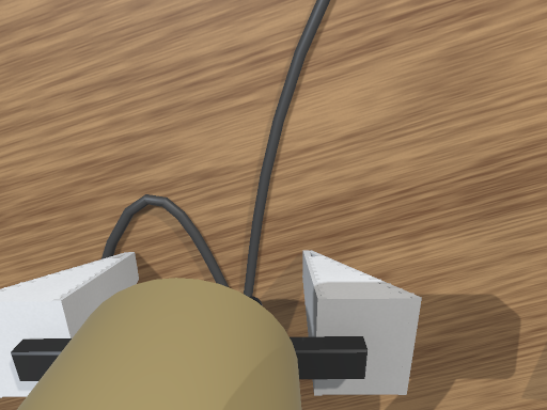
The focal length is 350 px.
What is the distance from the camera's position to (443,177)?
132mm

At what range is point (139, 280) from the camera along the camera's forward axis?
0.488 feet

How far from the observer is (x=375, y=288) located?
0.324 ft

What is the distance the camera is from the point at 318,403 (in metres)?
0.17

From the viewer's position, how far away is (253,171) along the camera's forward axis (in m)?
0.13

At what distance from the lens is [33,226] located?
0.14m

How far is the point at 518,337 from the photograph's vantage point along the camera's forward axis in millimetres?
159

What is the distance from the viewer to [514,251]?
0.14m

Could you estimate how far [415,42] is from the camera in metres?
0.12

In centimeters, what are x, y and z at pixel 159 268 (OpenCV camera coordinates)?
(-4.7, 2.6, 14.7)
